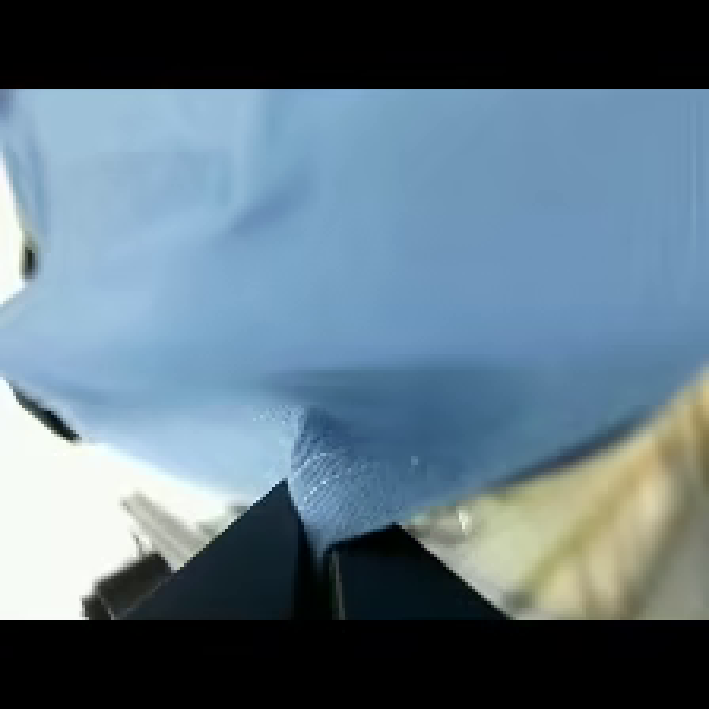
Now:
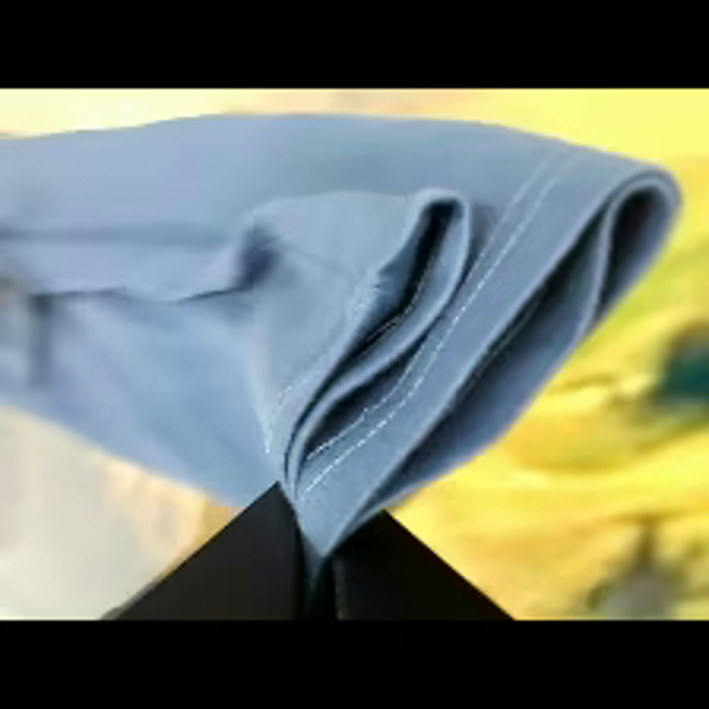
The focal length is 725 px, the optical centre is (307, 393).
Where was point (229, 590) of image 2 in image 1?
on the gripper
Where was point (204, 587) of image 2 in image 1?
on the gripper
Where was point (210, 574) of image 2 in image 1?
on the gripper
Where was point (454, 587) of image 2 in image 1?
on the gripper
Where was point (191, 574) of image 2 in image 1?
on the gripper
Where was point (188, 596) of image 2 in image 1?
on the gripper
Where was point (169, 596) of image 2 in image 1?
on the gripper
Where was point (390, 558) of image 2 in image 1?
on the gripper
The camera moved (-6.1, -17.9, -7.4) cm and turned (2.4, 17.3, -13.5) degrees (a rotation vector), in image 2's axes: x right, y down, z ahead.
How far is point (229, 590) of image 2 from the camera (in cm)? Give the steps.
Match in image 1: it moves with the camera, so can't triangulate
Estimated depth ≈ 13.2 cm
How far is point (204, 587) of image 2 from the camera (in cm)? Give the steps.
Match in image 1: it moves with the camera, so can't triangulate
Estimated depth ≈ 13.3 cm
